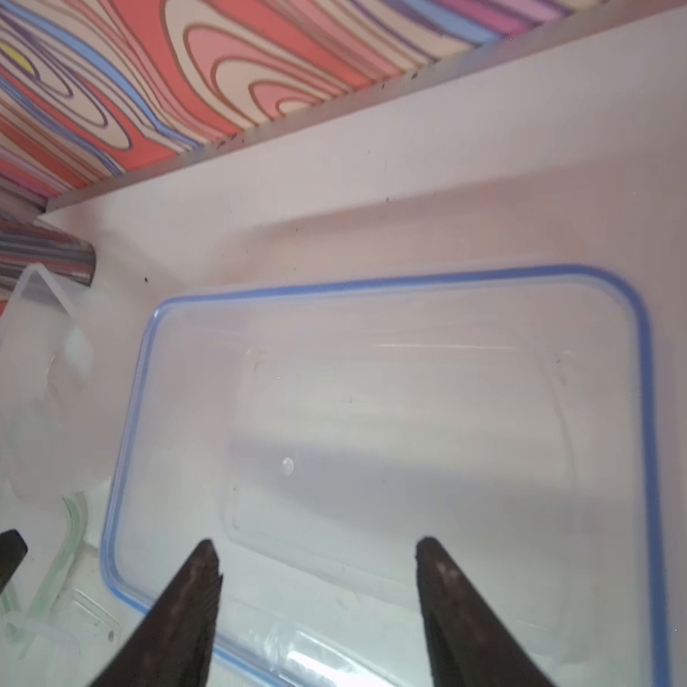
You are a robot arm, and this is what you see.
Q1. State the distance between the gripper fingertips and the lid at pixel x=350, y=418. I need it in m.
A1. about 0.151 m

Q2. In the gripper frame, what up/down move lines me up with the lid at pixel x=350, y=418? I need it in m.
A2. down by 0.061 m

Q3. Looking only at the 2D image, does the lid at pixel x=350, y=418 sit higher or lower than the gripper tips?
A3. higher

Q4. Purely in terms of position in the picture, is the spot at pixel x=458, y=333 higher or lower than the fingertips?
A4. higher

